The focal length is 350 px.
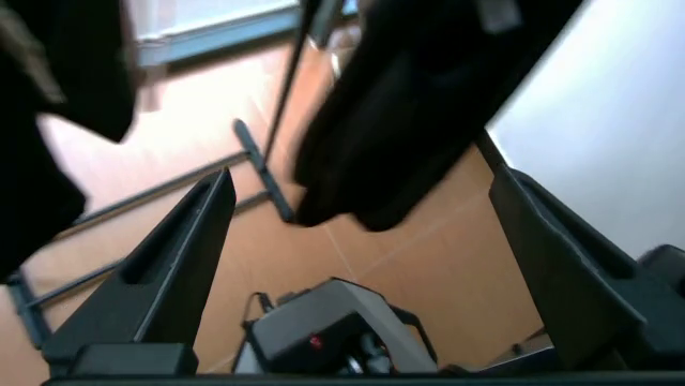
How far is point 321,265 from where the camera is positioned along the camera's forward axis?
3.874 ft

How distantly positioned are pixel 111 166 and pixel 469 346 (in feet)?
4.443

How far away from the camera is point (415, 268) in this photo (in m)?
1.279

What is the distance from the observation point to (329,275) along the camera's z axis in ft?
3.877

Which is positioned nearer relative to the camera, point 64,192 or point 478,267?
point 64,192

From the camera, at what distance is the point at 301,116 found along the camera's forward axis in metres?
1.332

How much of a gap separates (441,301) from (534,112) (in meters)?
0.758

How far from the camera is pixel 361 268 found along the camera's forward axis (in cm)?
121.9

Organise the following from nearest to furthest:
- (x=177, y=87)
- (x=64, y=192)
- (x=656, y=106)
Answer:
(x=64, y=192) → (x=656, y=106) → (x=177, y=87)

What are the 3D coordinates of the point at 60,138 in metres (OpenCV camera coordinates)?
(-0.856, -0.163, 1.057)

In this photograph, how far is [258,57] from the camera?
4.392 ft

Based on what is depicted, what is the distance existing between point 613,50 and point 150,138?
1407mm

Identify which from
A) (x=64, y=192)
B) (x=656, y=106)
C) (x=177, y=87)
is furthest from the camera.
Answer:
(x=177, y=87)

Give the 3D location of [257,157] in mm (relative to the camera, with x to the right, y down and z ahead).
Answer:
(-282, -121, 1199)

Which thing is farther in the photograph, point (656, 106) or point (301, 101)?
point (301, 101)

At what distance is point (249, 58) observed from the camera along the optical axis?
1326mm

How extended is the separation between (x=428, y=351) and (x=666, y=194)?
2.730ft

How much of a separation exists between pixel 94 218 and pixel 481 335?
135.2 centimetres

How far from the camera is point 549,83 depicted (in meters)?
1.138

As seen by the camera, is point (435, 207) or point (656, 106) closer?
point (656, 106)

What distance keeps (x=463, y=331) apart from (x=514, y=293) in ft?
0.929

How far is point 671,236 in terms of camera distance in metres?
1.035

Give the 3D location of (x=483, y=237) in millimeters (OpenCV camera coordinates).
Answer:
(583, 183, 1402)
